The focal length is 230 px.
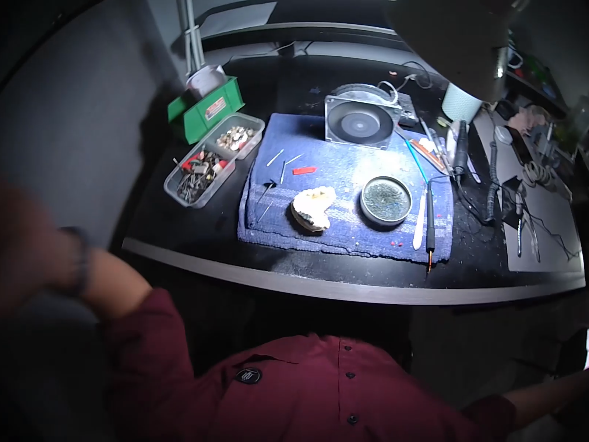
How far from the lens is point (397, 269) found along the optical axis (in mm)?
311

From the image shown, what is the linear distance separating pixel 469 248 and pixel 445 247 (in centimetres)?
5.9

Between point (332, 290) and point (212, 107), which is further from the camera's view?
point (212, 107)

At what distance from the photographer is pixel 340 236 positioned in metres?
0.34

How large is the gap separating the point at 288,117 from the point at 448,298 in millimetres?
455

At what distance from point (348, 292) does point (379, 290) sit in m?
0.05

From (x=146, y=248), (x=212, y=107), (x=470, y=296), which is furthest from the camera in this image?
(x=212, y=107)

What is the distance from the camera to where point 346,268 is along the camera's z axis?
0.32 meters

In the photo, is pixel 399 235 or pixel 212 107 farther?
pixel 212 107

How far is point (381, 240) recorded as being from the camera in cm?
32.7

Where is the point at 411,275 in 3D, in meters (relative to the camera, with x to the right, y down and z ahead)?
(0.175, 0.083, 0.303)

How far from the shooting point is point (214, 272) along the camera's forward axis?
1.103 feet

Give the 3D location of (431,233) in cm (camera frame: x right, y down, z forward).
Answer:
(21.5, 2.1, 31.0)

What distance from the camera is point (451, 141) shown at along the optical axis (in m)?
0.39

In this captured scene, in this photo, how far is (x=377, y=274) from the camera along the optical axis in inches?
12.26

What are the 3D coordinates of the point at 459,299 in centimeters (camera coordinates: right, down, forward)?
(25.9, 12.8, 27.4)

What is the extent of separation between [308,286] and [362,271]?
0.268 ft

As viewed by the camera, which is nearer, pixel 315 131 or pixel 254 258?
pixel 254 258

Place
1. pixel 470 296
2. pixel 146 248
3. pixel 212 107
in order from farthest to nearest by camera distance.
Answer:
1. pixel 212 107
2. pixel 146 248
3. pixel 470 296

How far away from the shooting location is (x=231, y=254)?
0.35 metres

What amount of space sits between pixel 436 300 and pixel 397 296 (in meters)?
0.07

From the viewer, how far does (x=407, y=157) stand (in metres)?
0.38

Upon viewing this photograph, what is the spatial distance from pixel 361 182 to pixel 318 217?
10.7 cm
